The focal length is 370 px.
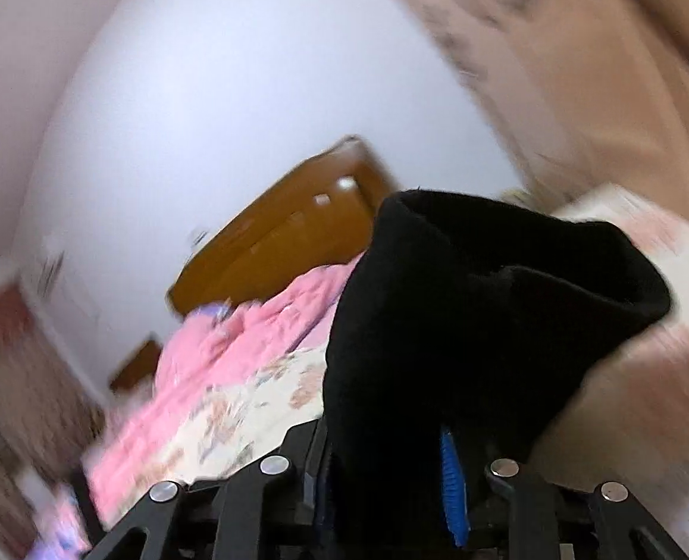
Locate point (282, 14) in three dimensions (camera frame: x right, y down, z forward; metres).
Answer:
(-0.393, -1.495, 1.656)

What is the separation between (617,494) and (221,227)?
245.9 centimetres

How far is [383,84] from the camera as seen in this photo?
1698 mm

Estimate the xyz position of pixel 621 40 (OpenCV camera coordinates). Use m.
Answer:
(0.247, -0.235, 0.214)

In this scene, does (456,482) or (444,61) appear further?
(444,61)

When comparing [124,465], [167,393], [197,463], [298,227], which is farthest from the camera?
[298,227]

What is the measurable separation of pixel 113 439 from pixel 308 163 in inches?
117.97

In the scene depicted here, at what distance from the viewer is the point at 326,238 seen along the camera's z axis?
194.3 cm

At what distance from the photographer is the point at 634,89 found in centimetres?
24.9

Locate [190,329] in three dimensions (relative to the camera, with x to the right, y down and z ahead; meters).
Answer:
(-0.933, 0.281, 2.068)

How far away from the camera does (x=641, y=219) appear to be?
1.110 ft

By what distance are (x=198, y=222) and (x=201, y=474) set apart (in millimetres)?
2063

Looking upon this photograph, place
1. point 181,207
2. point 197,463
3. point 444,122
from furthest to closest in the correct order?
1. point 181,207
2. point 444,122
3. point 197,463

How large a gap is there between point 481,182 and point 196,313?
6.109 feet

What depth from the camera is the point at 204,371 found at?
4.994ft

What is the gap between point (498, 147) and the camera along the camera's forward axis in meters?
1.67

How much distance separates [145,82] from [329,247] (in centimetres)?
181.6

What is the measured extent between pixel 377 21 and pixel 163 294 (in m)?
2.45

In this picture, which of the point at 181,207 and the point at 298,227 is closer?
the point at 298,227

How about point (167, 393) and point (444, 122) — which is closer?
point (167, 393)

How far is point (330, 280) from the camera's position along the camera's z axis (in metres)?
1.59

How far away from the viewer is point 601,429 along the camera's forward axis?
18.8 cm

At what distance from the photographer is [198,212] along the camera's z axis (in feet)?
7.62
